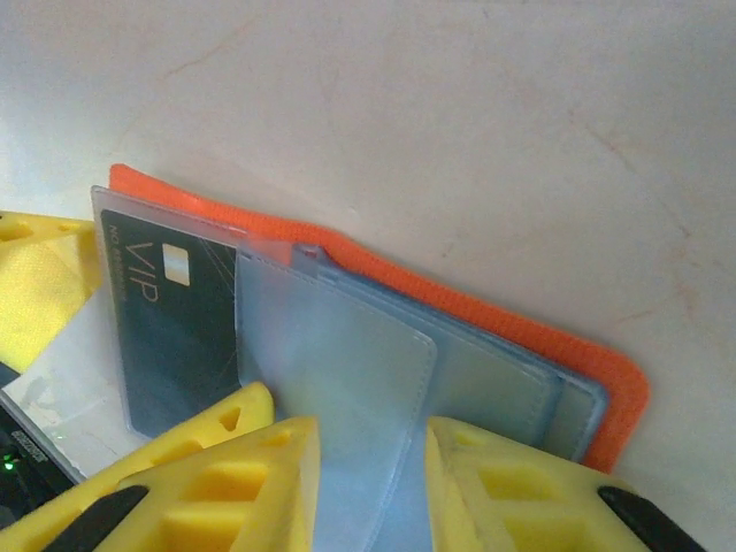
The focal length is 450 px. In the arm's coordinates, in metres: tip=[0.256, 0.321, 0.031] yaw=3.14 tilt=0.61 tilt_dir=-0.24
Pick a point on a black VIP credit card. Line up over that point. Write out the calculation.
Black VIP credit card: pixel (173, 276)
Where the gripper would land: (396, 414)
Error right in the picture ≈ -0.068 m
Error up in the picture ≈ 0.022 m
Picture right, in the arm's axes = (cos(yaw), sin(yaw)) = (cos(3.14), sin(3.14)) = (-1.000, 0.002)
Picture up, in the arm's axes = (-sin(yaw), cos(yaw)) = (-0.002, -1.000)
Move = error right × picture right + error up × picture up = -0.068 × (-1.000, 0.002) + 0.022 × (-0.002, -1.000) = (0.068, -0.022) m
New position = tip + move = (0.256, 0.321) + (0.068, -0.022) = (0.324, 0.299) m
Length of the move = √(0.068² + (-0.022)²) = 0.071 m
Already lined up (within 0.02 m)? 0.071 ≥ 0.02, so no
